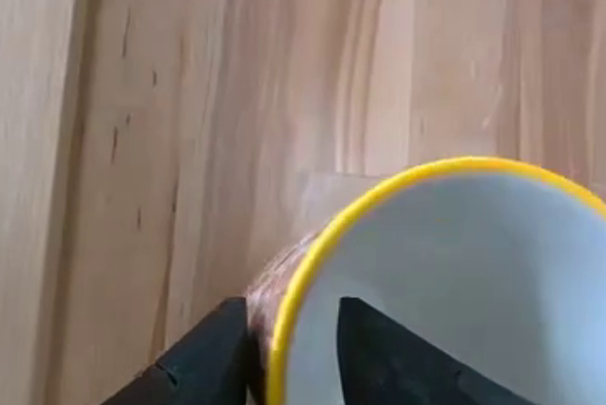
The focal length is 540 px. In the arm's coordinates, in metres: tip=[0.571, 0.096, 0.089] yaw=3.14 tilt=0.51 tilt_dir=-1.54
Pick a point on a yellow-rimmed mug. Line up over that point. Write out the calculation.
Yellow-rimmed mug: pixel (496, 343)
Spot straight below the gripper: (300, 322)
Error right in the image ≈ 0.043 m
Error up in the image ≈ -0.005 m
Image right, in the arm's axes = (cos(yaw), sin(yaw)) = (cos(3.14), sin(3.14)) = (-1.000, 0.002)
Image up, in the arm's axes = (-sin(yaw), cos(yaw)) = (-0.002, -1.000)
Move = error right × image right + error up × image up = 0.043 × (-1.000, 0.002) + (-0.005) × (-0.002, -1.000) = (-0.043, 0.005) m
New position = tip + move = (0.571, 0.096) + (-0.043, 0.005) = (0.528, 0.101) m
Length of the move = √((-0.043)² + 0.005²) = 0.043 m
Lined up to begin with (within 0.02 m)? 0.043 ≥ 0.02, so no
